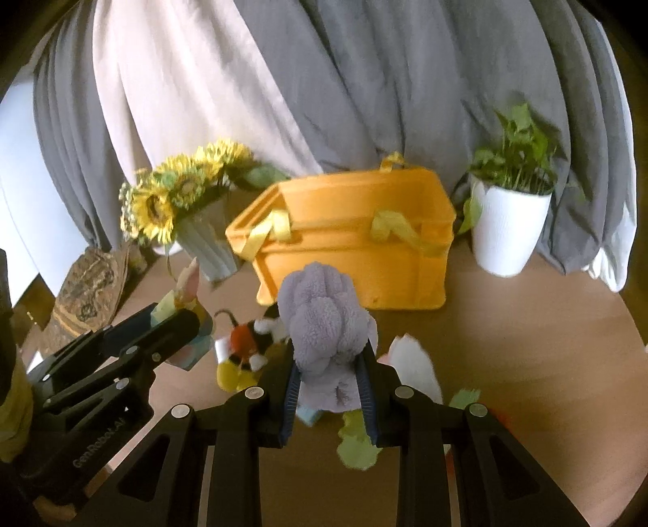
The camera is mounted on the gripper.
distance to the point at (414, 164) minus distance to the point at (514, 290) (millimetres): 84
the point at (451, 319) depth value (millimetres): 301
sensor-to-point at (362, 355) distance (millimetres): 93
the point at (349, 470)/the point at (270, 442) farther from lens: point at (349, 470)
depth of the point at (479, 181) (millimetres): 270
